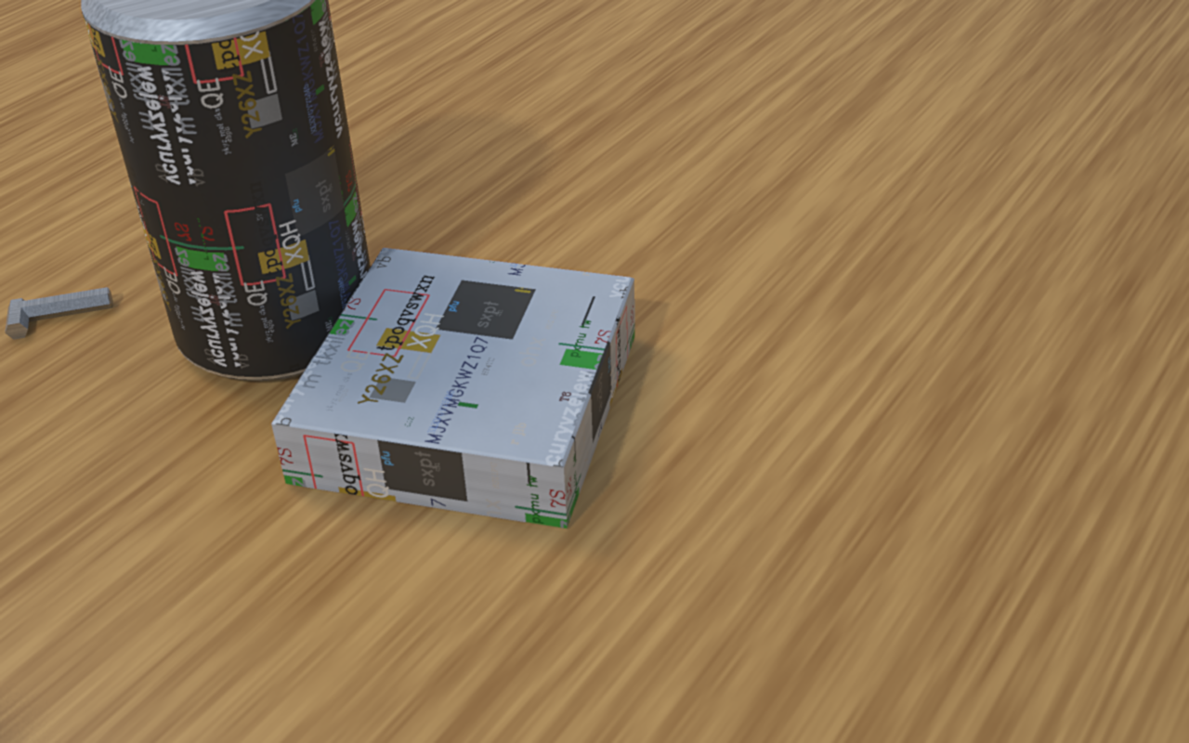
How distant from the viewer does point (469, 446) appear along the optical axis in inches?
14.52

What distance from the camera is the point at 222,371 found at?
16.77 inches

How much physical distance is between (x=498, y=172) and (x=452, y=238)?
1.84 inches

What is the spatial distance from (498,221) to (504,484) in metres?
0.153

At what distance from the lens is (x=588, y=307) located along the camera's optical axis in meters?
0.415

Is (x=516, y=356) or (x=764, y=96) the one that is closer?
(x=516, y=356)

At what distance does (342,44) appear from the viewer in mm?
613

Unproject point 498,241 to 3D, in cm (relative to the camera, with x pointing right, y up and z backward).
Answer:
(-3.4, 4.6, -48.8)

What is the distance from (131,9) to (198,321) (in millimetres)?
98

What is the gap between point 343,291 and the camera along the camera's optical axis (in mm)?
423

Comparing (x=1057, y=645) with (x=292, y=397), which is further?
(x=292, y=397)

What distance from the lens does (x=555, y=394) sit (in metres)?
0.385

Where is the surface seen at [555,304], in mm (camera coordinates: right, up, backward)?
(-12, 21, -417)

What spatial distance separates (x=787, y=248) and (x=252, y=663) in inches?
9.30

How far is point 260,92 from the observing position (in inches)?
14.49

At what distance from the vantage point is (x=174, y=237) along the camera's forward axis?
396 millimetres

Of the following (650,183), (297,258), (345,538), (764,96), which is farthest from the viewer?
(764,96)

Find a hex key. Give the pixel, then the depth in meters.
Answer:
[54, 308], 0.457 meters
